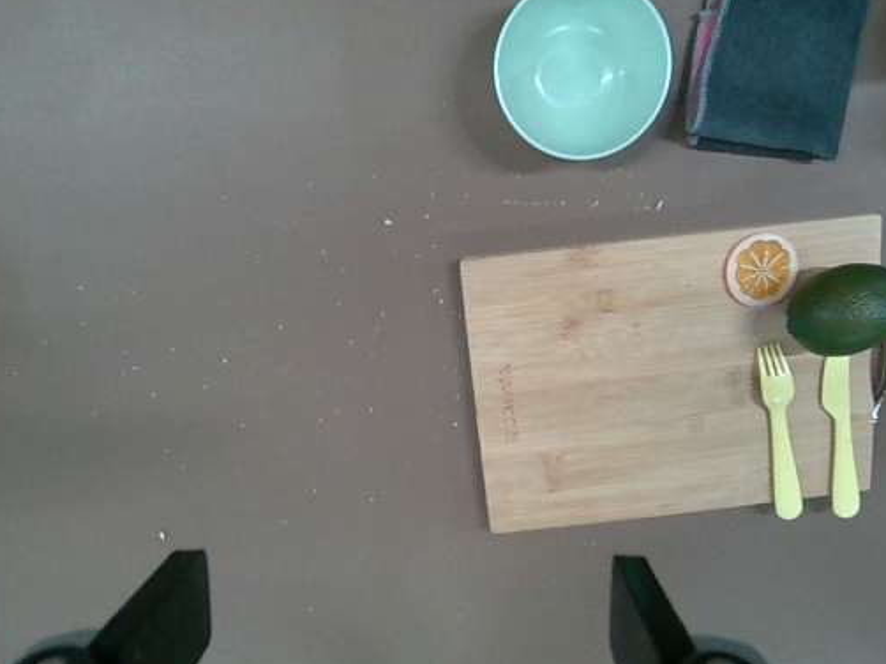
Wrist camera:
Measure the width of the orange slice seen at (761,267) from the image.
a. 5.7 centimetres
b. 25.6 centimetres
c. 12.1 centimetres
a
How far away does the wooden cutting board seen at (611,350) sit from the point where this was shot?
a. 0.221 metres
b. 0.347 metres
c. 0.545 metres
c
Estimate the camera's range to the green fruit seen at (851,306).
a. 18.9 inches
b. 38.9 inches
a
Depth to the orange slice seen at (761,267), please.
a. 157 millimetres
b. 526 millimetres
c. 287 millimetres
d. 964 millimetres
b
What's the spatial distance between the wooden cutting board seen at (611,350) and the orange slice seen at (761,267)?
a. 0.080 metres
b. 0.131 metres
b
